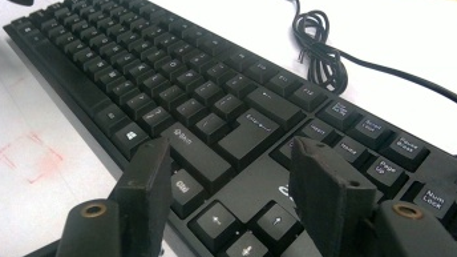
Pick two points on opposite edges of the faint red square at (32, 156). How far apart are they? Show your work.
Physical size ≈ 2.6 cm
Opposite edges: (17, 174), (44, 143)
Apparent size = √((44 − 17)² + (174 − 143)²) = 41 px
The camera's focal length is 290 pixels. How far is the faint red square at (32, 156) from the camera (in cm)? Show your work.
Distance from the camera = focal length × physical size ÷ apparent size = 290 × 2.6 ÷ 41 = 18.4 cm
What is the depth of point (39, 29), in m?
0.272
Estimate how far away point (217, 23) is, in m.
0.288
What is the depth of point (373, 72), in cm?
22.4
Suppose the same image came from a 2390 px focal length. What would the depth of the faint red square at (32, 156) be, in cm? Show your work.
Distance from the camera = focal length × physical size ÷ apparent size = 2390 × 2.6 ÷ 41 = 151.6 cm
